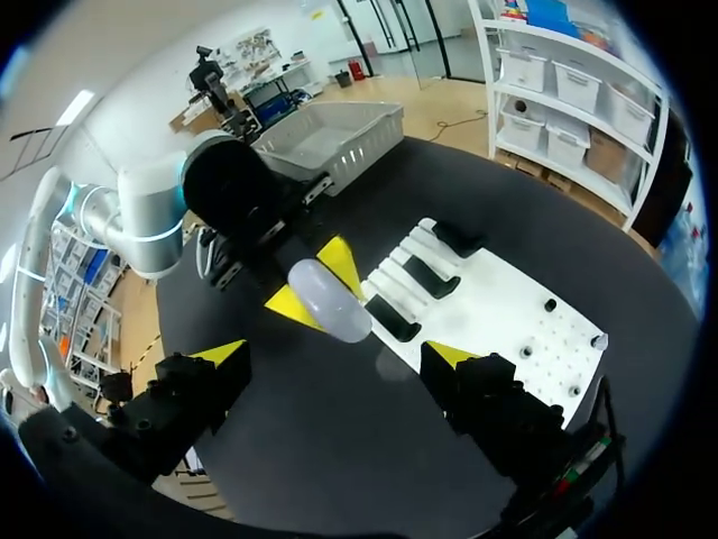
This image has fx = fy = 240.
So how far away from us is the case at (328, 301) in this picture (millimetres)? Roughly 115 millimetres.
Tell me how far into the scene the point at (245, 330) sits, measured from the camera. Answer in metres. It's roughly 0.312 metres from the lens.
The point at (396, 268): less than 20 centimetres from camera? Nope
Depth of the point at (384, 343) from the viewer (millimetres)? The point at (384, 343) sits about 241 millimetres away.
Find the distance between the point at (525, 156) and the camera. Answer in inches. I'd estimate 42.1 inches.
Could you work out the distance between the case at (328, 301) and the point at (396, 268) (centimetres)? Somewhere around 17.5 centimetres.
